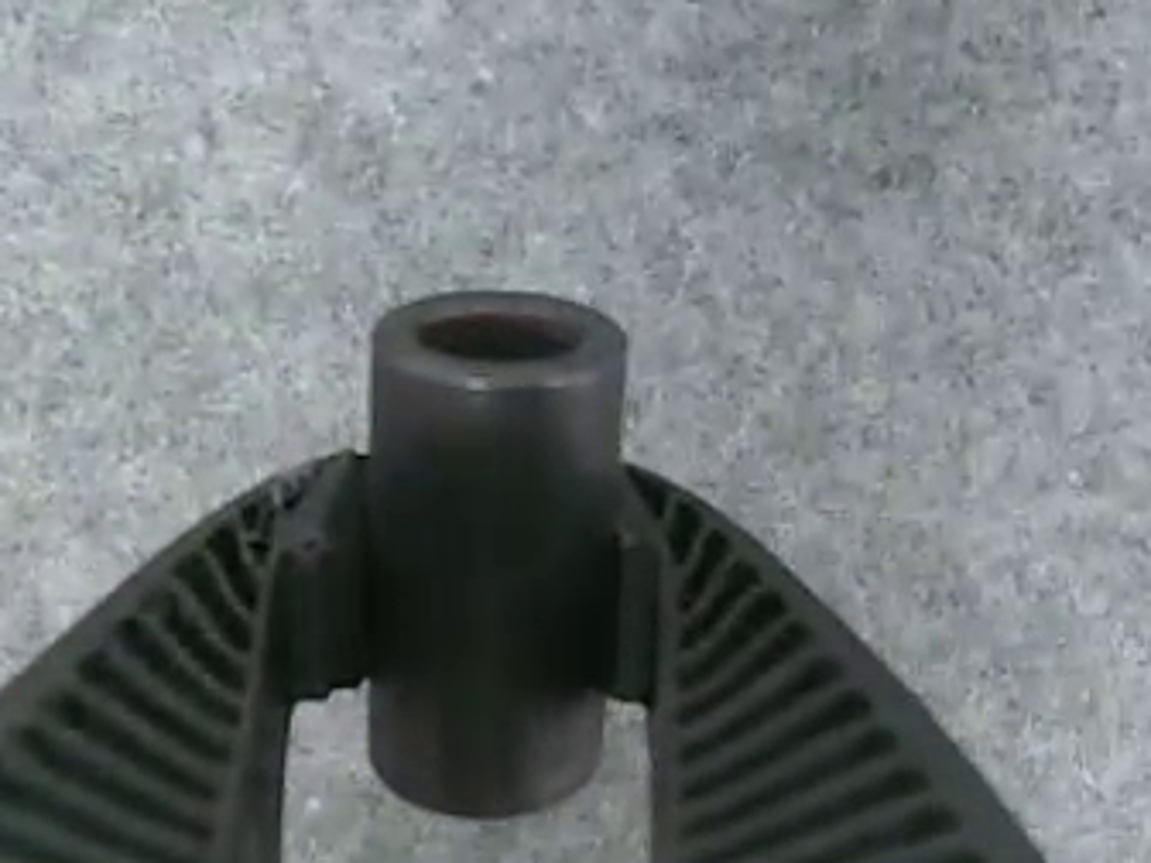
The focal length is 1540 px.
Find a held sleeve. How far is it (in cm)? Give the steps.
Position in the image: (494, 457)
Endpoints: (496, 292), (496, 816)
Size in the image = 816 - 292 = 524 px
Real size ≈ 4.4 cm
Distance from the camera = focal length × real size / size in the image = 1540 × 4.4 / 524 = 12.9 cm
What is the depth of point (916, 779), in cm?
9.3
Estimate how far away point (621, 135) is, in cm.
26.3
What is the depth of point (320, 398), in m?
0.257
